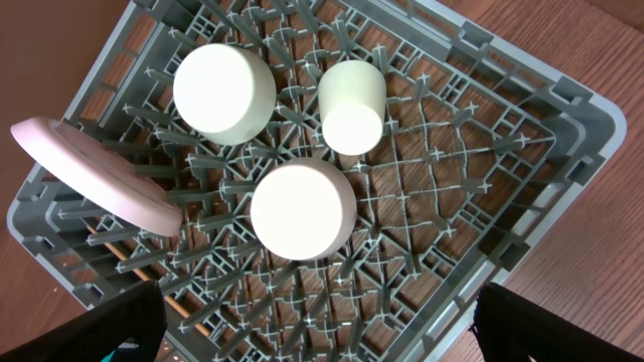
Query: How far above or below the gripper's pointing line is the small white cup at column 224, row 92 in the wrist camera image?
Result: 1 cm up
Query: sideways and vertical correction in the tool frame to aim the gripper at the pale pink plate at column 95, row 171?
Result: 19 cm left / 4 cm down
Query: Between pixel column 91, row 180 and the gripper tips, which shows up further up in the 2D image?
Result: pixel column 91, row 180
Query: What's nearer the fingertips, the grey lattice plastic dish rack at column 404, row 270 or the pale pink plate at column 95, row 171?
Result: the pale pink plate
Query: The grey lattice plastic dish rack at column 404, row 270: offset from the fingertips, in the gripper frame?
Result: 10 cm right / 19 cm down / 24 cm forward
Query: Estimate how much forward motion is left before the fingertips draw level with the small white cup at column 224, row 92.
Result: approximately 29 cm
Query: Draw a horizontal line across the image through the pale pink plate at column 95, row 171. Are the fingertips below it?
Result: yes
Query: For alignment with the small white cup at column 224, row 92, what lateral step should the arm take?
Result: 10 cm left
